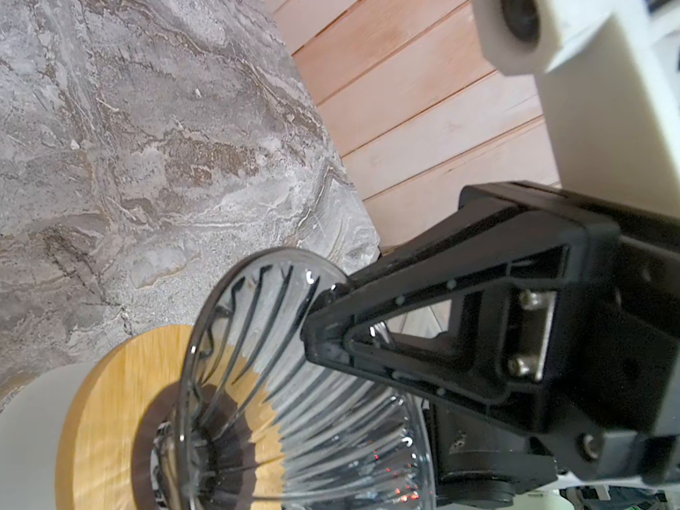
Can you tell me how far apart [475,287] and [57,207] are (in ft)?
0.714

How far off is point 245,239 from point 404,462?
9.64 inches

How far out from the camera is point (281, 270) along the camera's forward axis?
0.466 feet

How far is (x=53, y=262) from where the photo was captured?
0.222 metres

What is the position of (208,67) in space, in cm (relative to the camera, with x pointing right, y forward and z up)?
(-11.7, 40.3, 15.1)

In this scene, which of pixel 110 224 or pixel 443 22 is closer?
pixel 110 224

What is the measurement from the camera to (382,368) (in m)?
0.164

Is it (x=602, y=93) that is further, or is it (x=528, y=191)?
(x=528, y=191)

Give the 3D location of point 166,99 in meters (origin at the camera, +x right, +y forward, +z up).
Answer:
(-0.134, 0.345, 0.111)

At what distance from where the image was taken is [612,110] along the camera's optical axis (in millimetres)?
152

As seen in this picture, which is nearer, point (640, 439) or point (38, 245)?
point (640, 439)

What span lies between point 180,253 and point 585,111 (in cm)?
23.5

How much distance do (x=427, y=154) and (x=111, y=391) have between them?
55.7 cm

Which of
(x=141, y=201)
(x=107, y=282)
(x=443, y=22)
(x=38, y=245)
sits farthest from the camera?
(x=443, y=22)

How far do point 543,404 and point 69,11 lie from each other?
333mm

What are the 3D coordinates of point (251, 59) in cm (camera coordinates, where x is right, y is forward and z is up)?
(-9.2, 47.0, 17.8)

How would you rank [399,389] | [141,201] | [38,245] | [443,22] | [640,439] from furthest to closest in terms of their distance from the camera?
[443,22]
[141,201]
[38,245]
[399,389]
[640,439]

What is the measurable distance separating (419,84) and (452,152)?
8.8 centimetres

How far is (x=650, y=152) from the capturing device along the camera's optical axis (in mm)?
150

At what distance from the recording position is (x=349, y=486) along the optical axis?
16.3cm

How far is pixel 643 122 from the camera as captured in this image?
0.147 metres

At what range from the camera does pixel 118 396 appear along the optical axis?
0.133m

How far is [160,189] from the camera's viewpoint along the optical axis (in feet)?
1.014
